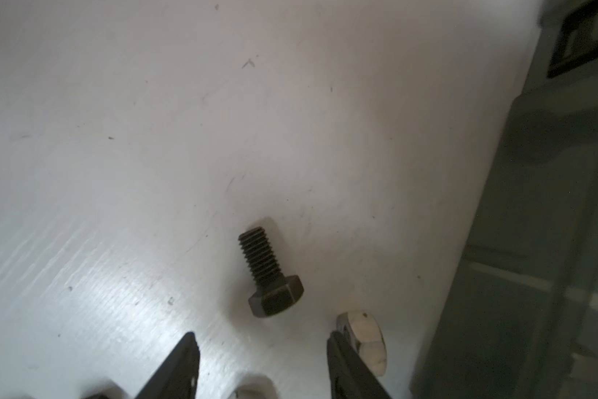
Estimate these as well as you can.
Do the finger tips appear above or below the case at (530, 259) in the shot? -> below
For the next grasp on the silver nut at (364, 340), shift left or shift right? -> right
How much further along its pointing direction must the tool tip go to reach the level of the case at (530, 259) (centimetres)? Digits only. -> 1.2
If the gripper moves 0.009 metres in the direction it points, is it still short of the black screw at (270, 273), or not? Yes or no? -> yes
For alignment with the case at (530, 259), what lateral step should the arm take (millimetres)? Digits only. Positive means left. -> -102
